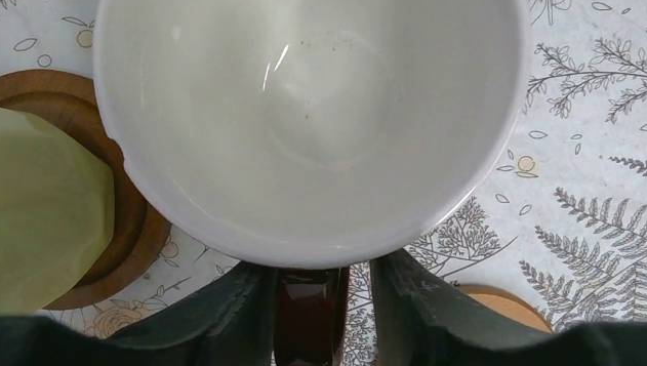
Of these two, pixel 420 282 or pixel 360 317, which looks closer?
pixel 420 282

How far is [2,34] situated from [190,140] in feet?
0.492

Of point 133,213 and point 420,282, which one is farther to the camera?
point 133,213

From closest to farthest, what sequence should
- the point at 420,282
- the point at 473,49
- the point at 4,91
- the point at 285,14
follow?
the point at 420,282, the point at 473,49, the point at 285,14, the point at 4,91

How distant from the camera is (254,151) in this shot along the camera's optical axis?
138 mm

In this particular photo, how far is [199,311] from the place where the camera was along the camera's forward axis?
80mm

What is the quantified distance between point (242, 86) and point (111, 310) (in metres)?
0.142

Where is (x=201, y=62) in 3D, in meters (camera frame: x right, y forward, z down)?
(-0.036, 0.132, -0.036)

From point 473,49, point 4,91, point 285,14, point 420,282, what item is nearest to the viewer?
point 420,282

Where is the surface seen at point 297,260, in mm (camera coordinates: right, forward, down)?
(-6, 106, 19)

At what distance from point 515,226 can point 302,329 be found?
126 millimetres

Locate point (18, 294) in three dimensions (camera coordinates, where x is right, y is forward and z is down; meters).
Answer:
(-0.094, 0.136, 0.035)

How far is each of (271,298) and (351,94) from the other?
0.224ft

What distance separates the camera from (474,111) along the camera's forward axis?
0.376 feet

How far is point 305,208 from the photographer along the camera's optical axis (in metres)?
0.120

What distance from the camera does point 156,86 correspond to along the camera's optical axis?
0.120m

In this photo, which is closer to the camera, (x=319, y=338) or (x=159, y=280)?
(x=319, y=338)

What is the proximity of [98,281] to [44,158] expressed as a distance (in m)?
0.077

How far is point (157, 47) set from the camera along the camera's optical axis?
0.121m

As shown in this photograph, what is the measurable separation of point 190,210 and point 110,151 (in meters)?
0.110

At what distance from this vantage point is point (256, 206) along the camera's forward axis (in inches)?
4.62

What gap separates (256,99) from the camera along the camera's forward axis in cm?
14.5

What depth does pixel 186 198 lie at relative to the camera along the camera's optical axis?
0.109 m
